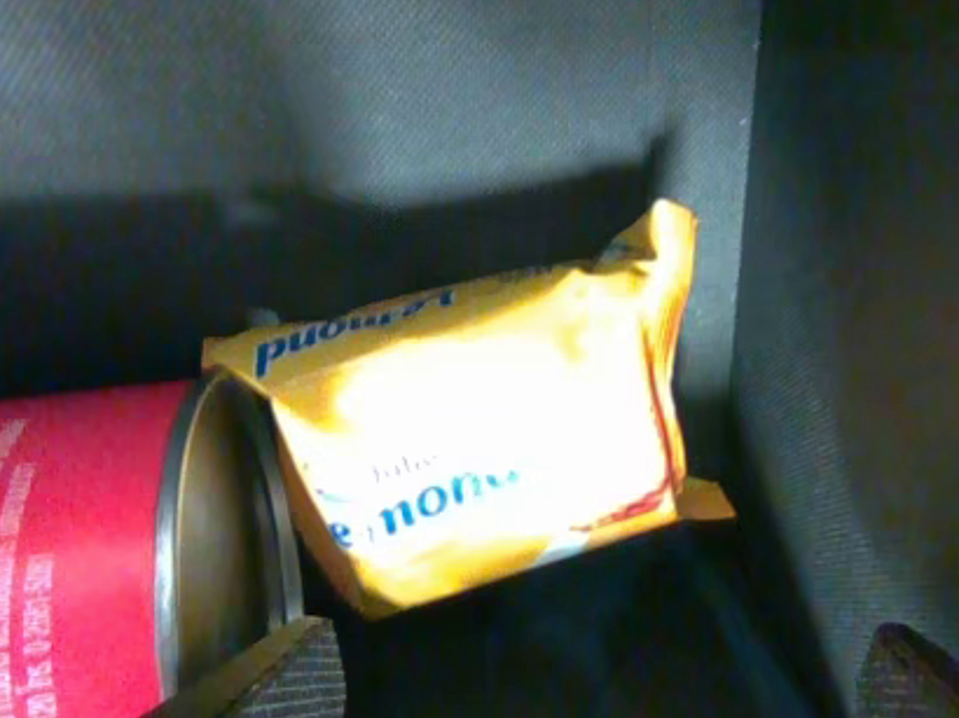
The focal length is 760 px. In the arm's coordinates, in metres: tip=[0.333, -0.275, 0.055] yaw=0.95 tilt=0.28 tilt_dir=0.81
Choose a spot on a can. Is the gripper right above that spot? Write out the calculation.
Can: pixel (71, 555)
Spot straight below the gripper: (538, 519)
Offset right in the image: about -0.053 m
Offset up in the image: about 0.023 m, after correcting for the viewing angle (in raw pixels, the point is below the landing spot)
Image right, in the arm's axes = (cos(yaw), sin(yaw)) = (cos(0.95), sin(0.95)) = (0.582, 0.813)
Image up, in the arm's axes = (-sin(yaw), cos(yaw)) = (-0.813, 0.582)
Move = offset right * image right + offset up * image up = -0.053 * (0.582, 0.813) + 0.023 * (-0.813, 0.582) = (-0.050, -0.030) m
New position = tip + move = (0.333, -0.275) + (-0.050, -0.030) = (0.283, -0.305) m
Distance to move = sqrt((-0.050)^2 + (-0.030)^2) = 0.058 m
Lined up (within 0.02 m)? 0.058 >= 0.02, so no
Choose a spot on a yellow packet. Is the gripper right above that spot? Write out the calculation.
Yellow packet: pixel (473, 401)
Spot straight below the gripper: (538, 519)
Offset right in the image: about -0.009 m
Offset up in the image: about 0.021 m
Image right, in the arm's axes = (cos(yaw), sin(yaw)) = (cos(0.95), sin(0.95)) = (0.582, 0.813)
Image up, in the arm's axes = (-sin(yaw), cos(yaw)) = (-0.813, 0.582)
Move = offset right * image right + offset up * image up = -0.009 * (0.582, 0.813) + 0.021 * (-0.813, 0.582) = (-0.022, 0.005) m
New position = tip + move = (0.333, -0.275) + (-0.022, 0.005) = (0.311, -0.270) m
Distance to move = sqrt((-0.022)^2 + 0.005^2) = 0.023 m
Lined up (within 0.02 m)? 0.023 >= 0.02, so no
